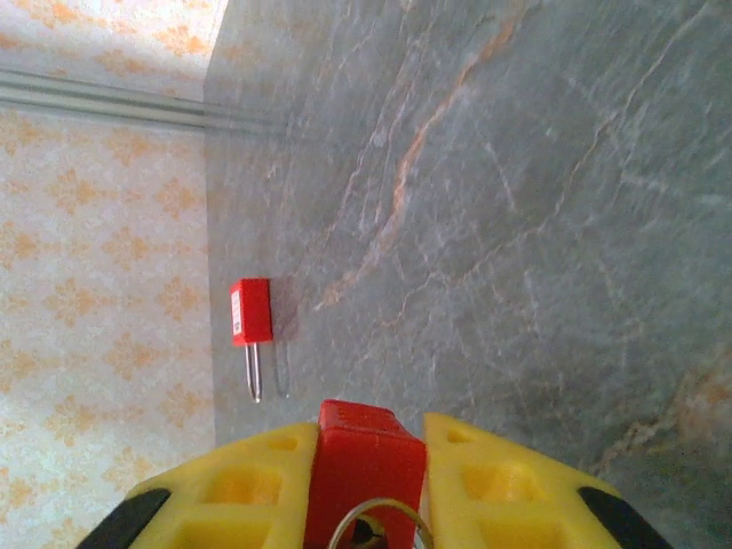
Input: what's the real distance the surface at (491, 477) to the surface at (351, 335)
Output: 13.3 centimetres
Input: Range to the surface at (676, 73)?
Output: 8.1 centimetres
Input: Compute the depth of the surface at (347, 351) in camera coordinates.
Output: 20.5 centimetres
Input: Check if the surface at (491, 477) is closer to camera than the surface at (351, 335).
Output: Yes
